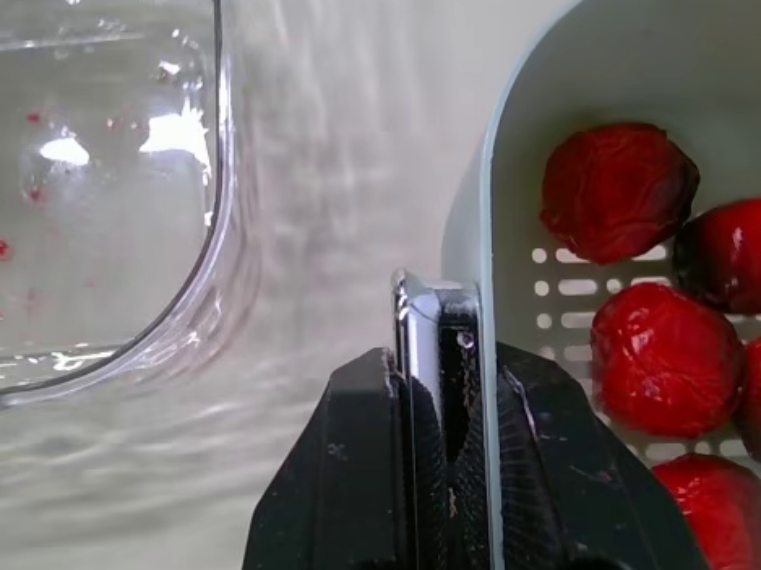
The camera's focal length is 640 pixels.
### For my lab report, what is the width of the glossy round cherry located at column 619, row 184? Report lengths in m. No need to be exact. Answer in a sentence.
The estimated width of the glossy round cherry located at column 619, row 184 is 0.03 meters.

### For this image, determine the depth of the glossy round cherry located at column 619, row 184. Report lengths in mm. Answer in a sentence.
Looking through the camera, the glossy round cherry located at column 619, row 184 is about 123 millimeters away.

